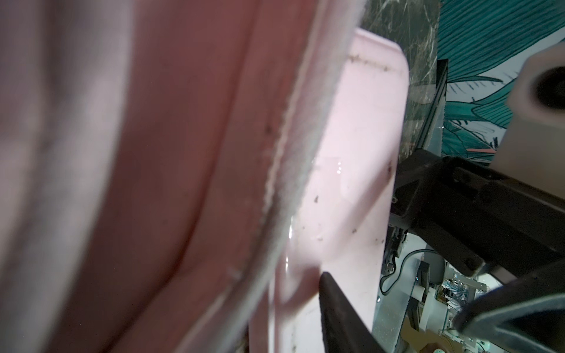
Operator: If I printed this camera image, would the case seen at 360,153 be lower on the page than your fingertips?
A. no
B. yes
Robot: A
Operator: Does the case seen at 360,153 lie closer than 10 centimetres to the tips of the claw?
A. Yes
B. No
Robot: A
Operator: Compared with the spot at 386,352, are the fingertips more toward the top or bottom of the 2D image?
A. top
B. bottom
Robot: A
